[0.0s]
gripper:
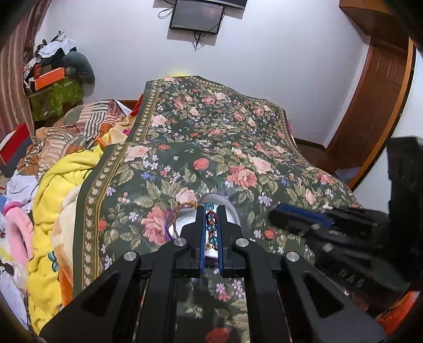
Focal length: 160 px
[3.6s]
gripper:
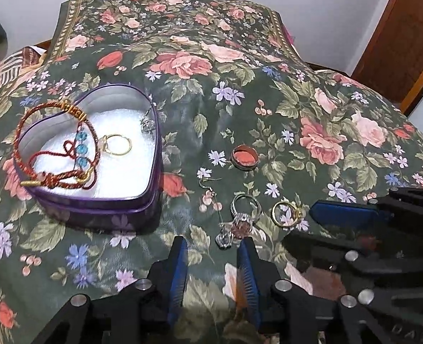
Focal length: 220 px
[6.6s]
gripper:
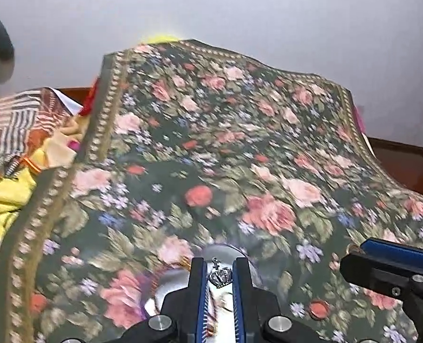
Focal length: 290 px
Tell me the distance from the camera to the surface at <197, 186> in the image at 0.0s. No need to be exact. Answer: 27 cm
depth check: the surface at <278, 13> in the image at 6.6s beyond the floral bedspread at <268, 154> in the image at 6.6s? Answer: yes
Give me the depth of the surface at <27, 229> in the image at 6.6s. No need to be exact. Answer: 26 cm
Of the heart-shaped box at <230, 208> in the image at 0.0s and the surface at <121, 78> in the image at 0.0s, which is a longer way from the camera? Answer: the surface at <121, 78> in the image at 0.0s
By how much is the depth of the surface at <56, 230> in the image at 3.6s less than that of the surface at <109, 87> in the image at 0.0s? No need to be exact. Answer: 106 cm
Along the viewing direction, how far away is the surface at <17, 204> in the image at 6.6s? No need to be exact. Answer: 36 cm
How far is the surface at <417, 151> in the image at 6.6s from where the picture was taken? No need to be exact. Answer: 197 cm
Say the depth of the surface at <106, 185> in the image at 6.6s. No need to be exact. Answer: 31 cm
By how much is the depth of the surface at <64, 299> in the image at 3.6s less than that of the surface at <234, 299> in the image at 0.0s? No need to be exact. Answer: 7 cm
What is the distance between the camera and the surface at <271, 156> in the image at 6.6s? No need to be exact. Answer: 46 cm
